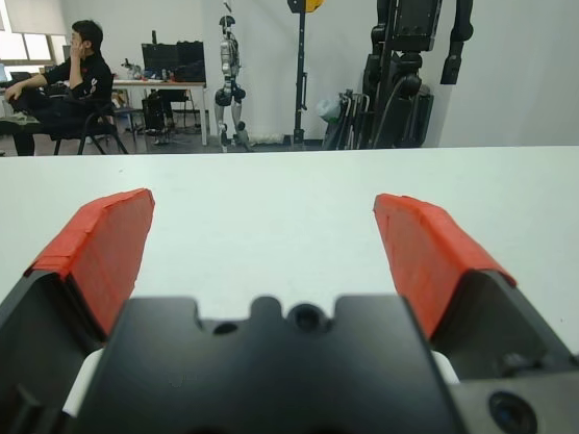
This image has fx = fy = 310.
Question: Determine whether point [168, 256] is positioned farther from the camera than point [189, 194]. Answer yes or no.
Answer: no

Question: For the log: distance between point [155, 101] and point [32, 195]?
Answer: roughly 380.8 cm

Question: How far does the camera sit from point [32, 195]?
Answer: roughly 44.4 cm

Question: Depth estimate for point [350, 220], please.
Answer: roughly 42.0 cm

